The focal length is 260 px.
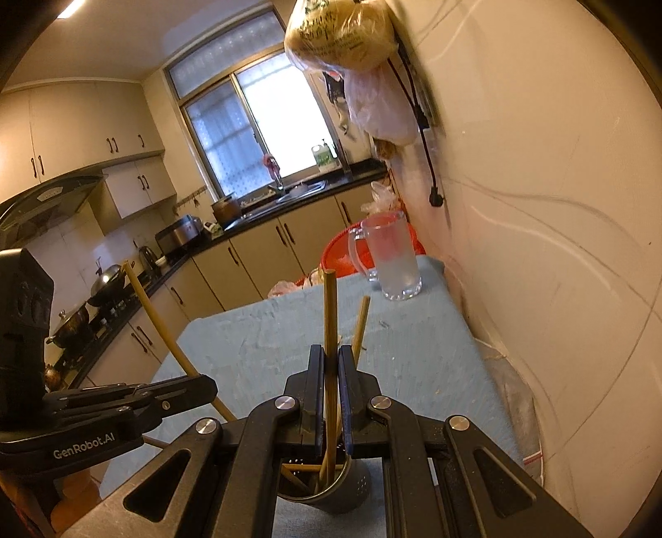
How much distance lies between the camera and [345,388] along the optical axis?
0.089 meters

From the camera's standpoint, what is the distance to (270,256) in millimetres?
1623

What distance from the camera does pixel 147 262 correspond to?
1.645 meters

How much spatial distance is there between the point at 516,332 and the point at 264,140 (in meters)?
2.110

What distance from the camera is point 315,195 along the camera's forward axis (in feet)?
4.623

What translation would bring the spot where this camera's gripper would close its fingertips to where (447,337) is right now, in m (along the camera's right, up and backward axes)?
(0.181, -0.039, -0.213)

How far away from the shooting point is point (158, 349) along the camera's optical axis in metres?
1.147

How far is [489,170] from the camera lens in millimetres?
303

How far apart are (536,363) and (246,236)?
5.202ft

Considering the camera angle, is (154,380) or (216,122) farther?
(216,122)

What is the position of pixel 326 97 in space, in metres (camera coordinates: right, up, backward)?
(0.010, 1.452, -1.551)

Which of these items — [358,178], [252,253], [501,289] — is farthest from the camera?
[252,253]

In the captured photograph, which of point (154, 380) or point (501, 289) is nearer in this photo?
point (501, 289)

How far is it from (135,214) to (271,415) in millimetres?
2064

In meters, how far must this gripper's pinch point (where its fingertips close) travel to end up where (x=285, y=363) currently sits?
0.322

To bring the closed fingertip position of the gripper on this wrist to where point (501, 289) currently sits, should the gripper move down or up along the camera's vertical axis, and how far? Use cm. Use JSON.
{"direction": "up", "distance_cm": 3.1}

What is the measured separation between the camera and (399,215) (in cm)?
41.2

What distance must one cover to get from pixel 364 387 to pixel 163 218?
2.591 m

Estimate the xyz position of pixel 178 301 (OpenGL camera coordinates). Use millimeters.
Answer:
(-923, -93, -1415)

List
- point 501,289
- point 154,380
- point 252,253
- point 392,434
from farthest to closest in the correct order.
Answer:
point 252,253 > point 154,380 > point 501,289 > point 392,434

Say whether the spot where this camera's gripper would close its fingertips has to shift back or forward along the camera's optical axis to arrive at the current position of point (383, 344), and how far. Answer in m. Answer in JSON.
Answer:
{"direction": "forward", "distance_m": 0.253}

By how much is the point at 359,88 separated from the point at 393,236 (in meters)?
0.425

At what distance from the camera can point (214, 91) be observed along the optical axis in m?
1.584

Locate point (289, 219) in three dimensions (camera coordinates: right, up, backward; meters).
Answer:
(-0.215, 0.404, -1.487)

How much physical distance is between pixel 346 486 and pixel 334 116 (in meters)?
2.062

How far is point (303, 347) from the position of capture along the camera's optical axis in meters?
0.445

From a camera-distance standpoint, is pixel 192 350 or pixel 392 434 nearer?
pixel 392 434
